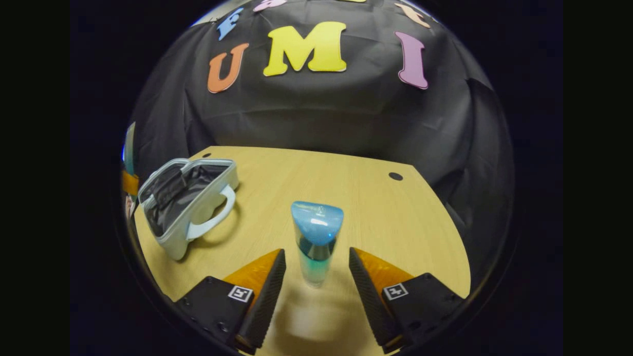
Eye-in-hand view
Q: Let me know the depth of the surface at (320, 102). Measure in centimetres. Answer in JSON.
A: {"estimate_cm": 63.6}
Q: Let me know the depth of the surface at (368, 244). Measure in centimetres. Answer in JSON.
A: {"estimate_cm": 28.4}
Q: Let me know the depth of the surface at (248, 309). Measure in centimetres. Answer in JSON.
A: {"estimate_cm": 5.3}
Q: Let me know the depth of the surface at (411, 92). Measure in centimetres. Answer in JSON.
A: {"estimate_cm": 55.6}
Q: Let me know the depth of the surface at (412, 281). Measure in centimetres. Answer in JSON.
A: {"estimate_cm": 6.9}
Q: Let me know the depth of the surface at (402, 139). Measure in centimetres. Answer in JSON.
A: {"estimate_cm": 67.9}
